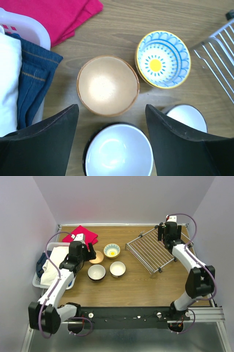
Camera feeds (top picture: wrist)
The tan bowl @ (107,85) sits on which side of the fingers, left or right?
left
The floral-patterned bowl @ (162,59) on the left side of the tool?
no
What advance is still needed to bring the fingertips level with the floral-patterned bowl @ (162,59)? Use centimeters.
19.0 cm
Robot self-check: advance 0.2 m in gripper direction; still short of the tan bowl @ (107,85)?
no
